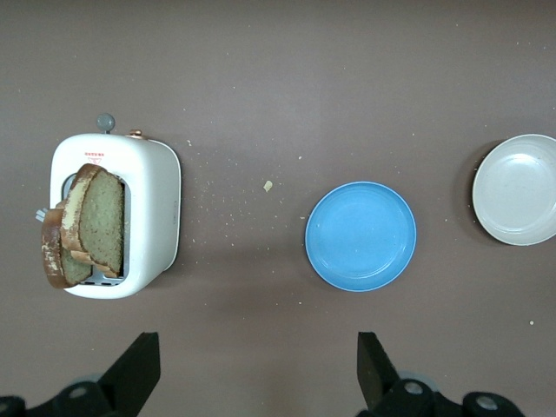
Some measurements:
1. how wide would u say the plate at <361, 232> is
My estimate is 19.8 cm.
2. How far away from the viewer does the toaster at <145, 164> sit?
About 44.5 cm.
3. Which lies at the greater depth: the bread slice at <91, 230> or the plate at <361, 232>?
The plate is more distant.
